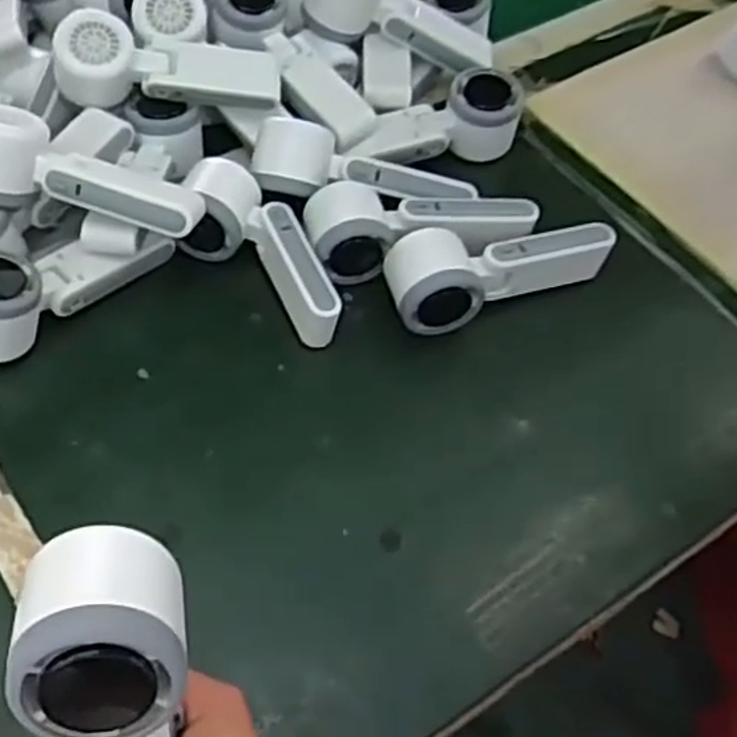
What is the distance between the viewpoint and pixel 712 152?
33.81 inches

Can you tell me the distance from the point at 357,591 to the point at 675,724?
875 mm

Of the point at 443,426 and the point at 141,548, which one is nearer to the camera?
the point at 141,548

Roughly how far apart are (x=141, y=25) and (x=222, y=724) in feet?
1.741

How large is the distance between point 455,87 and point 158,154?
24.2cm

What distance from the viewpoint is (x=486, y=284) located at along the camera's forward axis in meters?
0.622

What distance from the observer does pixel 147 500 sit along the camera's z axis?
529 millimetres

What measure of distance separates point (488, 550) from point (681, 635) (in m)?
0.856

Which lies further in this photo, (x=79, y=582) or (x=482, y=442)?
(x=482, y=442)

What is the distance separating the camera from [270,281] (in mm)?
636

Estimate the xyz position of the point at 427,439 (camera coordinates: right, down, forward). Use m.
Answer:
(0.037, 0.046, 0.583)

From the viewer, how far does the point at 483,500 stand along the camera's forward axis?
1.836 ft

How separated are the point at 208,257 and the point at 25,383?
156 millimetres

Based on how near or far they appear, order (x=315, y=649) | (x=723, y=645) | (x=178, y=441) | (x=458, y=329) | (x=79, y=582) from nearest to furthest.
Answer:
(x=79, y=582)
(x=315, y=649)
(x=178, y=441)
(x=458, y=329)
(x=723, y=645)

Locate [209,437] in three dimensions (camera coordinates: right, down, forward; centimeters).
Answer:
(-10.2, 4.3, 55.7)

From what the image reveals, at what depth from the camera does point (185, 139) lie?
2.179ft

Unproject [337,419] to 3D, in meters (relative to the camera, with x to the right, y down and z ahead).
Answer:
(-0.022, 0.033, 0.584)

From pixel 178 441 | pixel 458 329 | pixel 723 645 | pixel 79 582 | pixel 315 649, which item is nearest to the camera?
pixel 79 582

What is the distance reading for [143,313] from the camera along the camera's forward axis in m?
0.612

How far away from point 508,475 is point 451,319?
11.7 centimetres

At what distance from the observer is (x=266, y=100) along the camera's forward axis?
0.666 metres

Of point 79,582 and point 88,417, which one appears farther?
point 88,417

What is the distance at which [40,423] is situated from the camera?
1.799 ft
